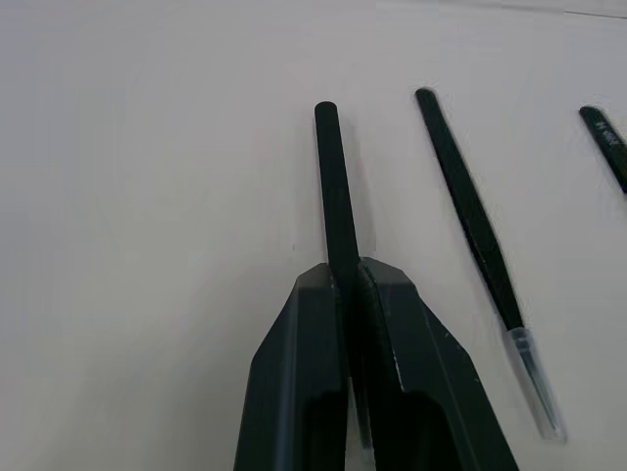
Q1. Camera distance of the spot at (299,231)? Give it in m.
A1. 0.111 m

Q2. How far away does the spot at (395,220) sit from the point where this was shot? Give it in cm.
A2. 11.4 cm

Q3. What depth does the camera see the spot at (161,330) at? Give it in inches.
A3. 3.7 in

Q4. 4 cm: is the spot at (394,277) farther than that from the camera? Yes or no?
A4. yes

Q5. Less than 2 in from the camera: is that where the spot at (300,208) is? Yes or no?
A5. no

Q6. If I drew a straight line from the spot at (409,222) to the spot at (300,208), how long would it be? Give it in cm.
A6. 3.3 cm

